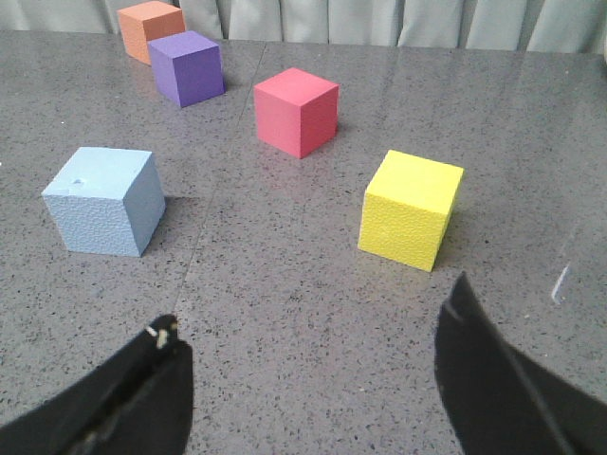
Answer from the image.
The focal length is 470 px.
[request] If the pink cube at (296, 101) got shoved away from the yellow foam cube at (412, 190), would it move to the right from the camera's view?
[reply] no
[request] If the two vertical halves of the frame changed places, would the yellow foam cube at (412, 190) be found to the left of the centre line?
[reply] yes
